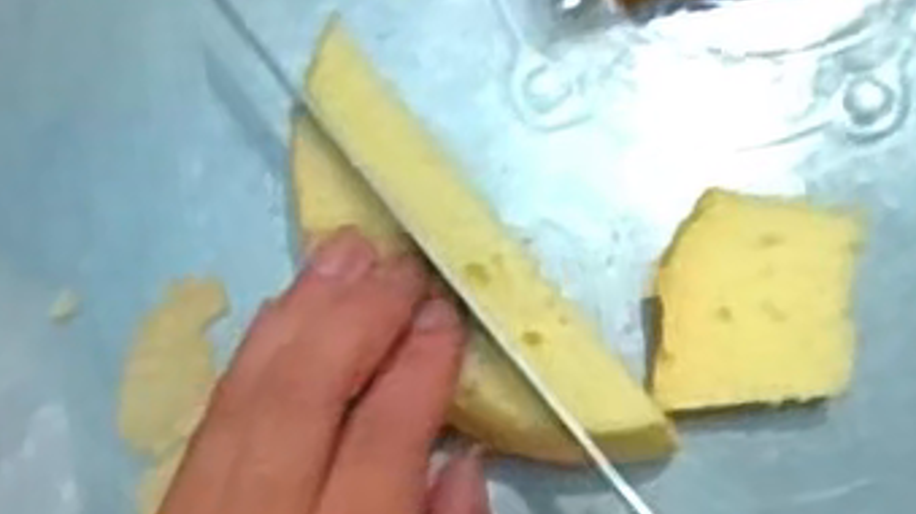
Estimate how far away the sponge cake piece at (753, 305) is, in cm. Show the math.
Edges: (733, 191), (733, 414)
Physical span ≈ 5.4 cm
Apparent span = 414 − 191 = 223 px
Focal length ≈ 1740 px
Distance = focal length × physical span ÷ apparent span = 1740 × 5.4 ÷ 223 = 42.1 cm
